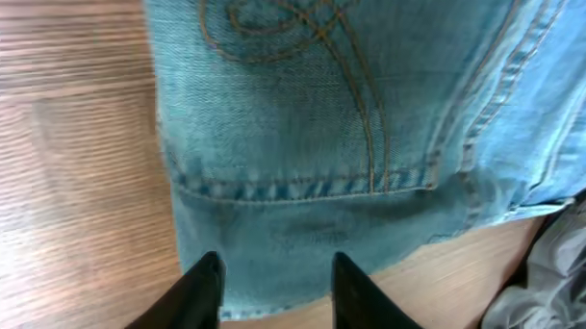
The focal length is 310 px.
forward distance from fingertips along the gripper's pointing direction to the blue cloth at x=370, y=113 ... 8.2 cm.
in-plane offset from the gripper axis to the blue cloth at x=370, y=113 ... Right 4.8 cm, up 2.2 cm.
